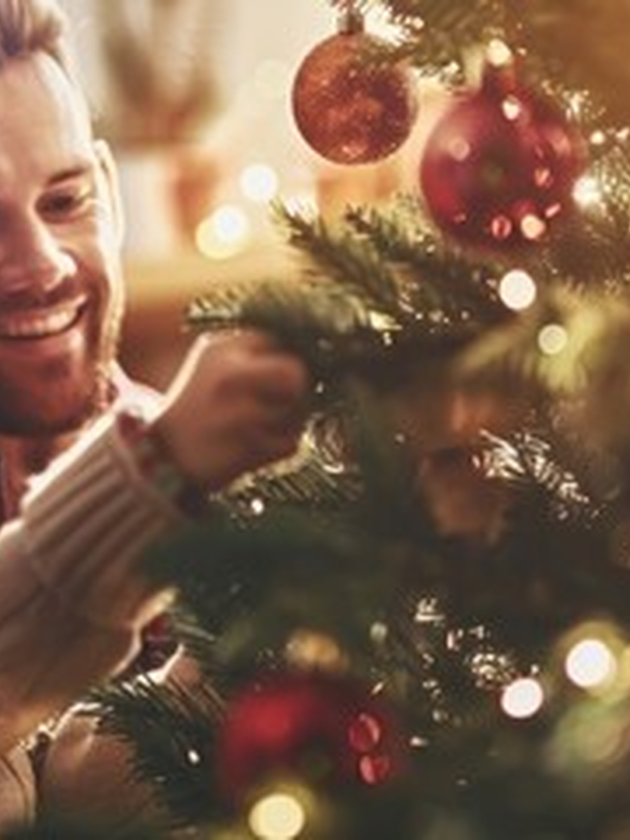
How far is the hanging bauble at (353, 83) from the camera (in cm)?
101.2
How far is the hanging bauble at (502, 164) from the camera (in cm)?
83.9
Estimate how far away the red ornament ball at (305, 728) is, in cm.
72.3
